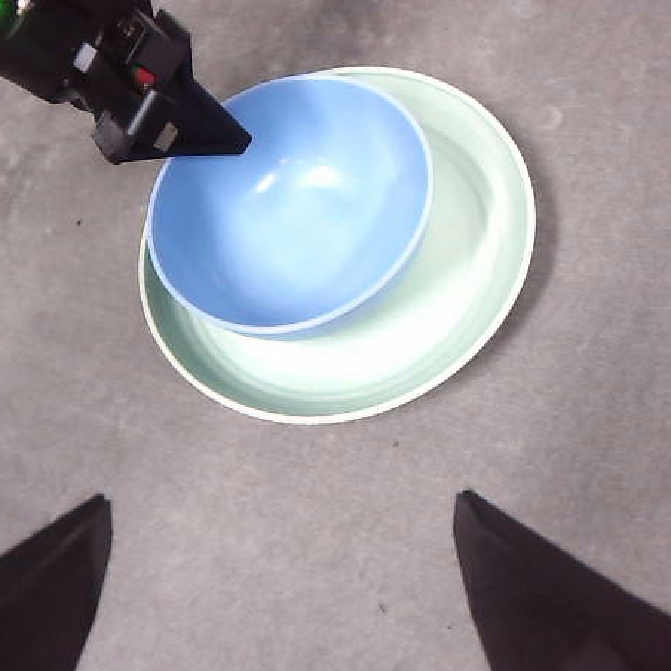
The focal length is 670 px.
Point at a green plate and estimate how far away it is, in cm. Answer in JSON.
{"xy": [354, 371], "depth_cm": 32.3}
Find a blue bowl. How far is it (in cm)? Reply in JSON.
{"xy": [275, 238], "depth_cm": 36.2}
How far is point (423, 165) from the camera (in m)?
0.30
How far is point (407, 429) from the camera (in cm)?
31.2
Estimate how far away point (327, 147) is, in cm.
34.8
